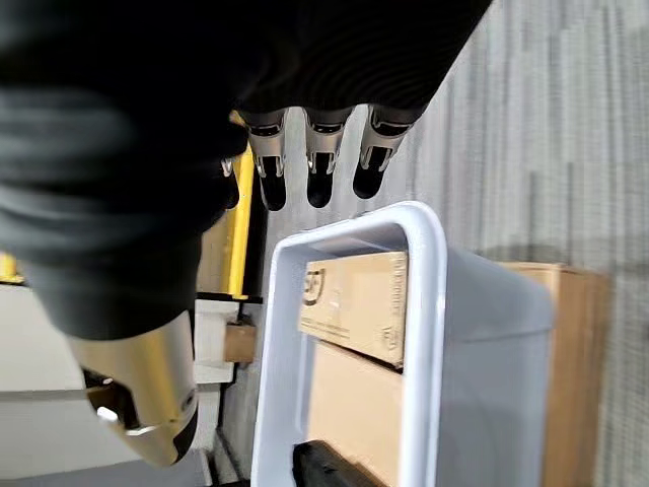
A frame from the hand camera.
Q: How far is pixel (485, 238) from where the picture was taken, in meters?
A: About 0.703 meters.
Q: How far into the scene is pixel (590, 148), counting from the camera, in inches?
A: About 21.9 inches.
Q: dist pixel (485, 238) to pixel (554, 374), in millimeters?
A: About 366 millimeters.
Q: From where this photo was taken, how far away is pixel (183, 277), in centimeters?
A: About 6.7 centimeters.
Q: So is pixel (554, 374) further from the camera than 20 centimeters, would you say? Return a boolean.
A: True
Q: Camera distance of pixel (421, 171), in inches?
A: About 34.7 inches.
